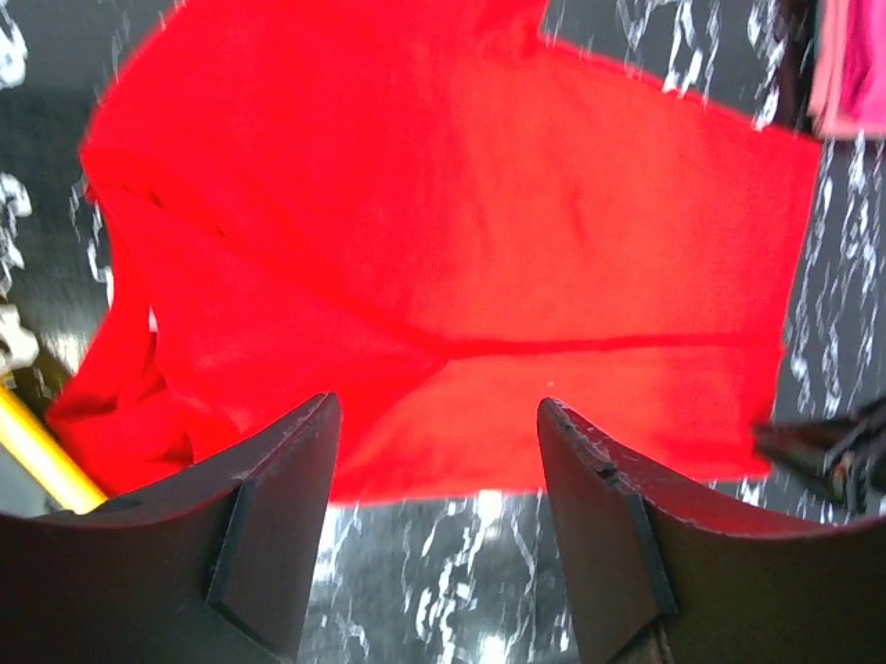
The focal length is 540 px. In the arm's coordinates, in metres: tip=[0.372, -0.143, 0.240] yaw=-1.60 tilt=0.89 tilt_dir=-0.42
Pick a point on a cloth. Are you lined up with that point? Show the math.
Cloth: pixel (425, 213)
Spot straight below the gripper: (294, 343)
Offset right in the image: about 0.091 m
Offset up in the image: about 0.091 m
Image right, in the arm's axes = (cos(yaw), sin(yaw)) = (cos(-1.60), sin(-1.60)) = (-0.029, -1.000)
Image up, in the arm's axes = (-sin(yaw), cos(yaw)) = (1.000, -0.029)
Move = offset right * image right + offset up * image up = 0.091 * (-0.029, -1.000) + 0.091 * (1.000, -0.029) = (0.088, -0.094) m
New position = tip + move = (0.372, -0.143) + (0.088, -0.094) = (0.460, -0.237) m
Distance to move = sqrt(0.088^2 + (-0.094)^2) = 0.129 m
Lined up (within 0.02 m)? 0.129 >= 0.02, so no
